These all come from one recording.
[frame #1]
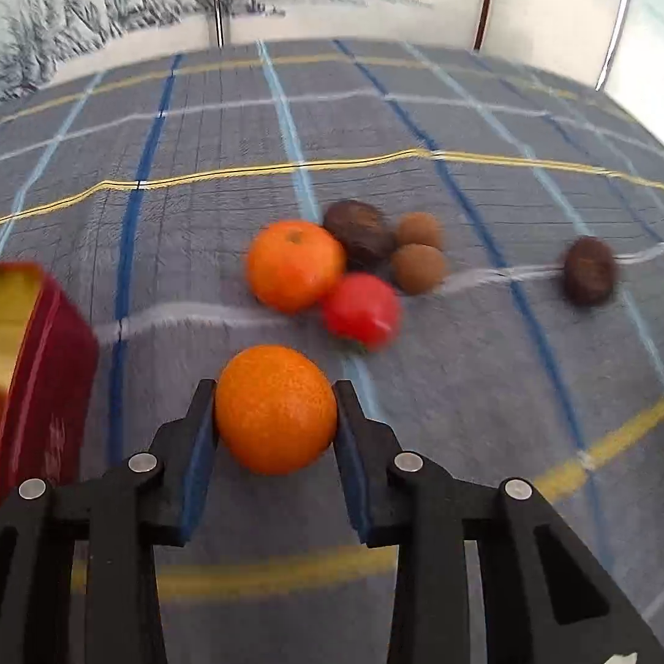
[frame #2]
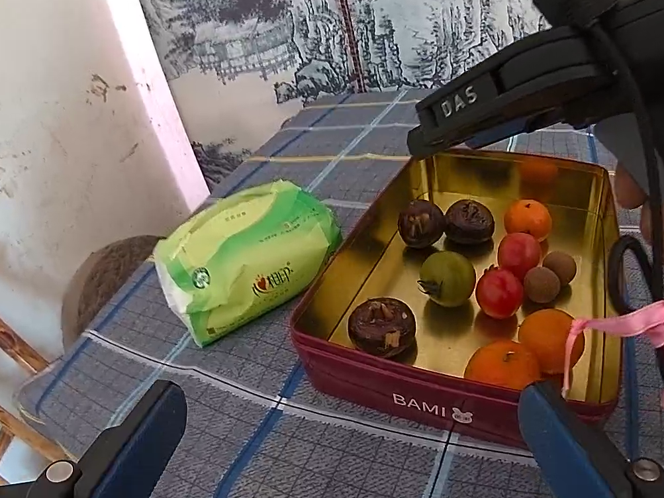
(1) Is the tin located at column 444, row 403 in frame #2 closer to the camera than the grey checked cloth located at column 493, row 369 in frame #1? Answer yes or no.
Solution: No
